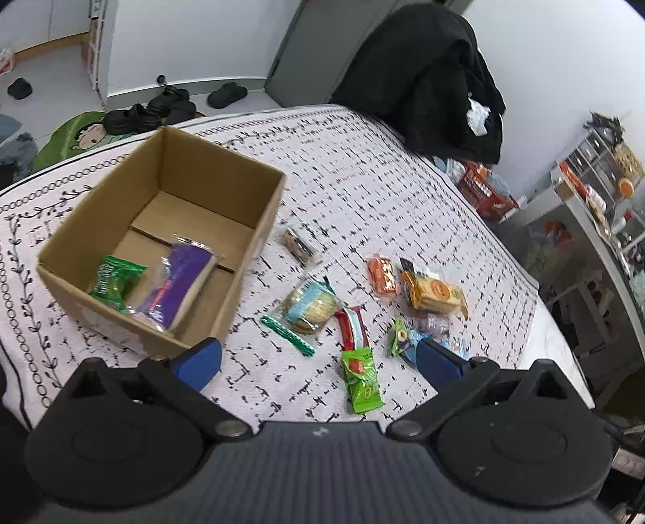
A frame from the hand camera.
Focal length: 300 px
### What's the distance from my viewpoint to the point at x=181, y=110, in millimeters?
Approximately 995 mm.

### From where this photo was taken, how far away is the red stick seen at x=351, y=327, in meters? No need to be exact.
Approximately 0.30 m.

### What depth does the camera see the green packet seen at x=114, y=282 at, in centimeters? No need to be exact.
Approximately 21 cm.

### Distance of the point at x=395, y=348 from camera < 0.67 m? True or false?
True.

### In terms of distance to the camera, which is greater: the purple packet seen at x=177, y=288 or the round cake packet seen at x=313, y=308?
The round cake packet.

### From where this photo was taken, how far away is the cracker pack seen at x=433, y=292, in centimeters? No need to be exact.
Approximately 33 cm.

